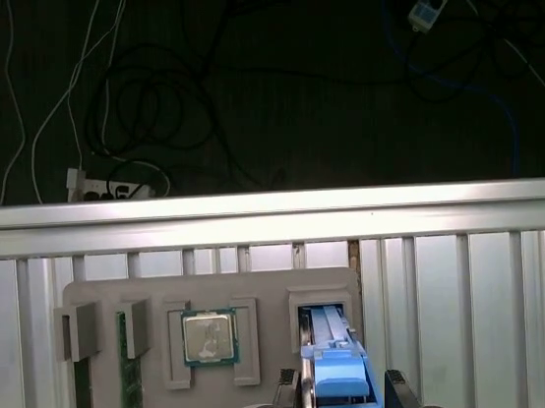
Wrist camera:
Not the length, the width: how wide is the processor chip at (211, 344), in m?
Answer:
0.034 metres
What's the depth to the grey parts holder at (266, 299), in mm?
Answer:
273 millimetres
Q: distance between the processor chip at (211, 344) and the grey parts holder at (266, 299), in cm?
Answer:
4.7 centimetres
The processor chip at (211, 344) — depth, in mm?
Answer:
261 millimetres
